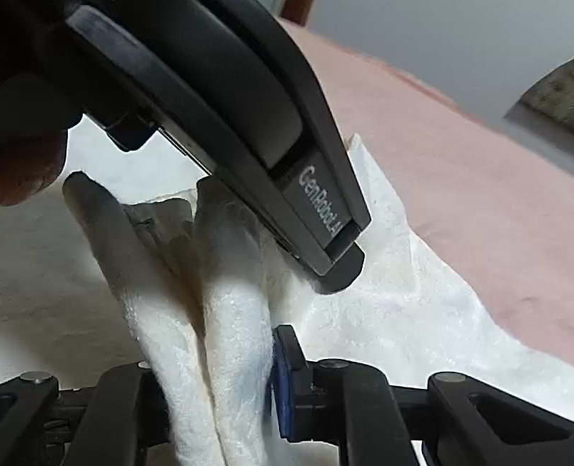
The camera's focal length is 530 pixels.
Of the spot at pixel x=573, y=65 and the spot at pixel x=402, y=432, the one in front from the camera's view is the spot at pixel x=402, y=432.
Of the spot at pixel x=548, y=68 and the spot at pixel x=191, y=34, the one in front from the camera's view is the spot at pixel x=191, y=34.
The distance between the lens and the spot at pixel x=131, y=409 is 0.08 meters.
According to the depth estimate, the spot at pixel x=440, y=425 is 0.09 meters from the camera.
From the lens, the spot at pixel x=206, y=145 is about 0.09 meters away.
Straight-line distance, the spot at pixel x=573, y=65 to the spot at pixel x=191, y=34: 1.42 meters.
